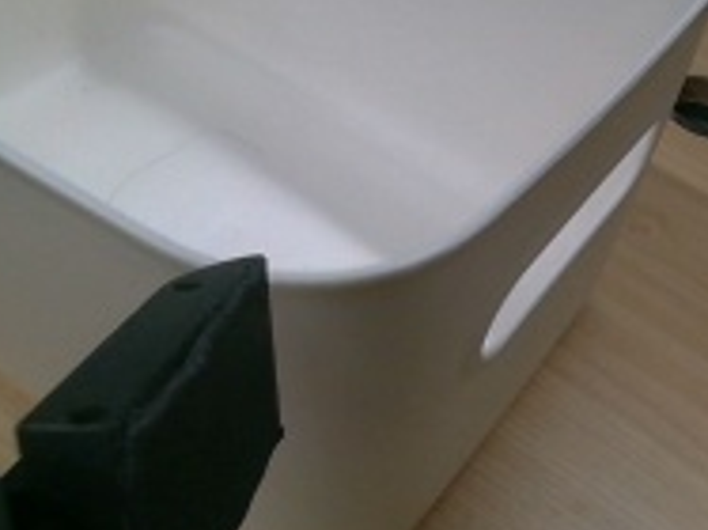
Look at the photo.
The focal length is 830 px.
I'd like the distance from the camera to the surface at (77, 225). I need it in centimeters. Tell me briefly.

The z-distance from the camera to the surface at (77, 225) is 13.7 cm.

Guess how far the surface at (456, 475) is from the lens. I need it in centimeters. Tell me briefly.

The surface at (456, 475) lies at roughly 25.7 cm from the camera.

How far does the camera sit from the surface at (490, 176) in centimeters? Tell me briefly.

The estimated depth of the surface at (490, 176) from the camera is 32.2 cm.

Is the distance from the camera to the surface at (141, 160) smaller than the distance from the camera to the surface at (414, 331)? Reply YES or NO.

NO

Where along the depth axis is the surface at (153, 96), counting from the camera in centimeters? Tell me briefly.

Relative to the camera, the surface at (153, 96) sits at a depth of 36.3 cm.

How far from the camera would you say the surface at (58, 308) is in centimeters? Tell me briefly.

The camera is separated from the surface at (58, 308) by 18.5 cm.

